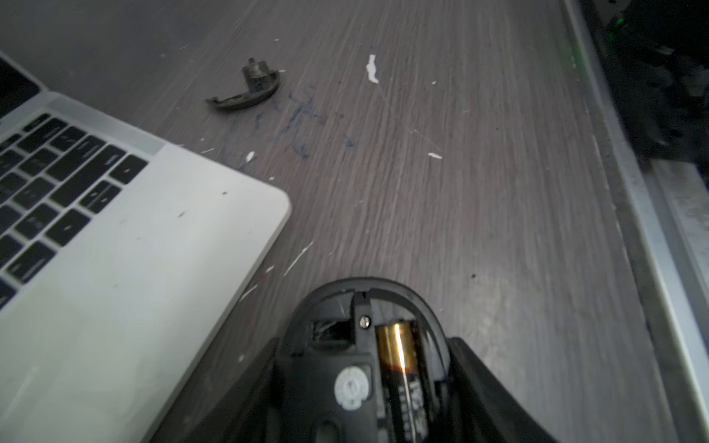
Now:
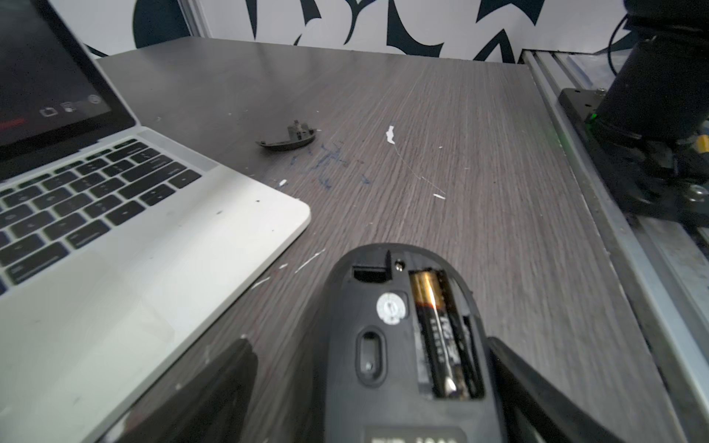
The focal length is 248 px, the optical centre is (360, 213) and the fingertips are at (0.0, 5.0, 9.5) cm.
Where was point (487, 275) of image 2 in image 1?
[489, 253]
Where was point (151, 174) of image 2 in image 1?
[84, 166]
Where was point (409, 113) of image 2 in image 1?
[393, 31]
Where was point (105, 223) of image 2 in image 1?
[47, 245]
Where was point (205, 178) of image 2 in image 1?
[154, 165]
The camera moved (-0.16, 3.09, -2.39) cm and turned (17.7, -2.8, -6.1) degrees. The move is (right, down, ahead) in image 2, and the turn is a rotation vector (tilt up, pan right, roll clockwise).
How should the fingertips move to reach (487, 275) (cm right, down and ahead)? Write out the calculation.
In image 1: (489, 253)
Lens distortion: small
With the camera's turn undone = (489, 253) rotated by (-17.7, 2.8, 6.1) degrees = (511, 358)
Parallax in y = 358 - 275 = 83 px
Pixels from centre = 358 - 213 = 145 px
Depth = (focal length * move down - pixels from centre * move ahead) / parallax = (248 * 3.09 - 145 * (-2.39)) / 83 = (766.32 - (-346.55)) / 83 = 1112.87 / 83 = 13.4 cm
Right of the camera ~ 6.8 cm
Down from the camera ~ 3.2 cm
From the fingertips = (right, down, depth) - fingertips = (6.8, 3.2, 13.4) - (0.0, 5.0, 9.5) = (6.8, -1.8, 3.9) cm
Is that point where the fingertips would close? no
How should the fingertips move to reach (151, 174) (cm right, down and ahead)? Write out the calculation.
In image 1: (84, 166)
Lens distortion: small
With the camera's turn undone = (84, 166) rotated by (-17.7, 2.8, 6.1) degrees = (118, 217)
Parallax in y = 217 - 174 = 43 px
Pixels from centre = 217 - 213 = 4 px
Depth = (focal length * move down - pixels from centre * move ahead) / parallax = (248 * 3.09 - 4 * (-2.39)) / 43 = (766.32 - (-9.56)) / 43 = 775.88 / 43 = 18.0 cm
Right of the camera ~ -15.3 cm
Down from the camera ~ -2.7 cm
From the fingertips = (right, down, depth) - fingertips = (-15.3, -2.7, 18.0) - (0.0, 5.0, 9.5) = (-15.3, -7.7, 8.5) cm
Is that point where the fingertips would close? no
